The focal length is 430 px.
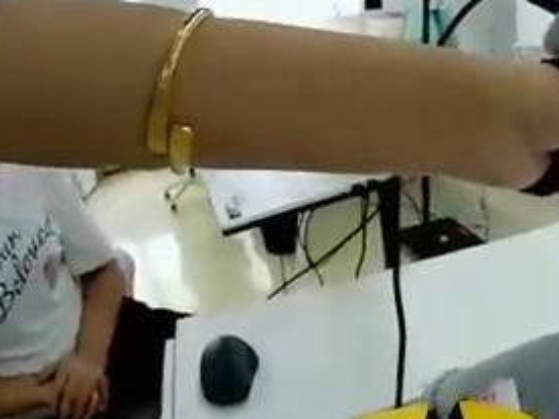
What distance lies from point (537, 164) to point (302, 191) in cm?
45.8

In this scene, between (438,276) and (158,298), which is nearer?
(438,276)

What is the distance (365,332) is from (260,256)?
6.372 feet

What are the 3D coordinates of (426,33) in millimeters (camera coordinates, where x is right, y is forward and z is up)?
(569, 1616, 745)

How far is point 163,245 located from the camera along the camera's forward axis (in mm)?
2782

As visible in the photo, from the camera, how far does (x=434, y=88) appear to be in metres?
0.156

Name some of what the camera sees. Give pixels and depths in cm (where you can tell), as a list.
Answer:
- dark mouse (227, 369): 43.5 cm
- seated person (17, 318)

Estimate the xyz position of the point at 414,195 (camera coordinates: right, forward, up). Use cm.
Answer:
(86.3, 266.7, 9.3)

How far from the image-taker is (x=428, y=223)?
2.078 metres

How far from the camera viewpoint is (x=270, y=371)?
0.459m

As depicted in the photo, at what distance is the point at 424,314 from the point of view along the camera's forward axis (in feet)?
1.606

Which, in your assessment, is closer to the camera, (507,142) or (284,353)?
(507,142)

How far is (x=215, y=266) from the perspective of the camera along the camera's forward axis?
2.402 m

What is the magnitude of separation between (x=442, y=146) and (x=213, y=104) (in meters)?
0.097

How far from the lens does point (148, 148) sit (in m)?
0.190

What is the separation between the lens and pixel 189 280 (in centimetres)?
230.7

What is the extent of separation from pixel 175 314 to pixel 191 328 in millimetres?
369

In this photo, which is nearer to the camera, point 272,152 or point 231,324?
point 272,152
